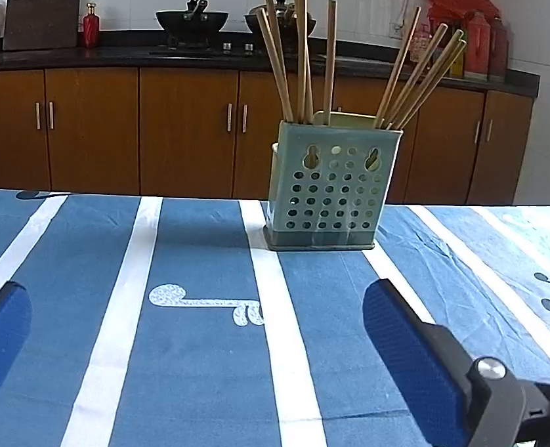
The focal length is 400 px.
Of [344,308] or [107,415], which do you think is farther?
[344,308]

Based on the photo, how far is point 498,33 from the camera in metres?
1.774

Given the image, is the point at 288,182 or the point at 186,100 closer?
the point at 288,182

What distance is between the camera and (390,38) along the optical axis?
2.044 metres

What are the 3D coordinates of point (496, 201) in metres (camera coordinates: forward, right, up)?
(1.952, 1.212, 0.078)

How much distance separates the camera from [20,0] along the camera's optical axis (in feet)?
4.989

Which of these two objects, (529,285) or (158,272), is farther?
(529,285)

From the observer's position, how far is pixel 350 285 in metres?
0.401

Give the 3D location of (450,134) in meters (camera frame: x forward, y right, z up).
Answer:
(1.722, 0.831, 0.383)

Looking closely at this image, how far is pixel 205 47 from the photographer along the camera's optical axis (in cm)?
158.6

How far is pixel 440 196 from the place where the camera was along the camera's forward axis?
185.9 centimetres

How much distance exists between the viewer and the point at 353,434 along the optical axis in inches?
9.40

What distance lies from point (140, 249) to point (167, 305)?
10.1 cm

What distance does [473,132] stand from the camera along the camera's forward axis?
174.2 centimetres

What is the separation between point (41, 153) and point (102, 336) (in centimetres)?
144.1

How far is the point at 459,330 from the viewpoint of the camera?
34.5 cm

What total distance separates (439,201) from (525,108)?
0.694 m

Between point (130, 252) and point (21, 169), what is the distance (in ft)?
4.537

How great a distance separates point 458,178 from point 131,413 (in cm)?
191.6

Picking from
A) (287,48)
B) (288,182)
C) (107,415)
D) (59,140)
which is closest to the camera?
(107,415)

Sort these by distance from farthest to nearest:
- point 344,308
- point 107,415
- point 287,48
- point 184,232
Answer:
point 287,48, point 184,232, point 344,308, point 107,415

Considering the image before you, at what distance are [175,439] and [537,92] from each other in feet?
7.295

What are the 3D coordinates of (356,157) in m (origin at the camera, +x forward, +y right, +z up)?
(0.415, 0.086, 0.067)
